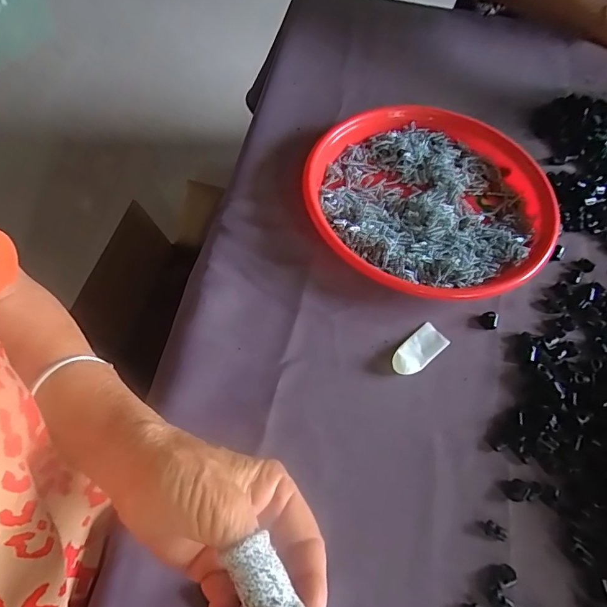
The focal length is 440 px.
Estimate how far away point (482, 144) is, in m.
0.416
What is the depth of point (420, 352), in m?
0.363
